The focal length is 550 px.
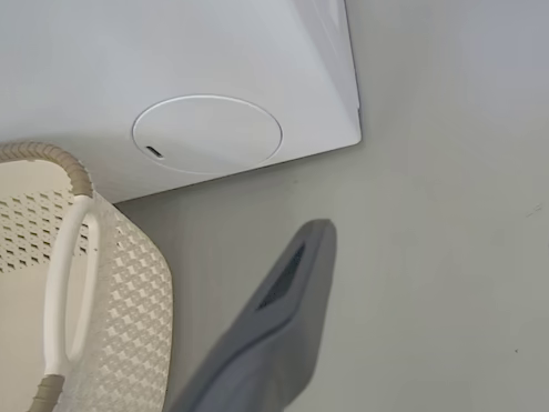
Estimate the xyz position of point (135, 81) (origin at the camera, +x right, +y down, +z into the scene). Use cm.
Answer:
(-8.0, -7.5, 35.1)

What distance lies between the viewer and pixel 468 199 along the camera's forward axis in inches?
14.83

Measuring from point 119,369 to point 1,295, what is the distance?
21.5cm

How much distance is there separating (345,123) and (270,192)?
0.294 ft

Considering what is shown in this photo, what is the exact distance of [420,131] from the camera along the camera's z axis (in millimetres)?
412

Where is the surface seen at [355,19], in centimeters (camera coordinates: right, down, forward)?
(7.0, -16.7, 47.6)

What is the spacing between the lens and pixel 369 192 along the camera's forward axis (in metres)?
0.413

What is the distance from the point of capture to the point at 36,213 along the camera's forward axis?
0.454 metres

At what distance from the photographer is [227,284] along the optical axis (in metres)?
0.437

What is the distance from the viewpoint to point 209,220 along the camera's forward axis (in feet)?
1.525

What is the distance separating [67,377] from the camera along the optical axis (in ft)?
1.024

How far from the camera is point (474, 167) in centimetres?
38.3

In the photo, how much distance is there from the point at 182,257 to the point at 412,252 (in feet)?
0.601

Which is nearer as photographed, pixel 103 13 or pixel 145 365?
pixel 103 13

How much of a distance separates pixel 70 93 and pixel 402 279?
239 mm

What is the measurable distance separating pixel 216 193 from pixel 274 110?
0.378 ft

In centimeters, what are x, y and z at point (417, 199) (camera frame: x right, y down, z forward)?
(10.4, -0.4, 39.4)

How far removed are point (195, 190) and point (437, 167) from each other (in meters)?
0.202

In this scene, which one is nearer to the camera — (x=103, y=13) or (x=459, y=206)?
(x=103, y=13)

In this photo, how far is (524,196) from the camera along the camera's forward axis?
1.177 feet
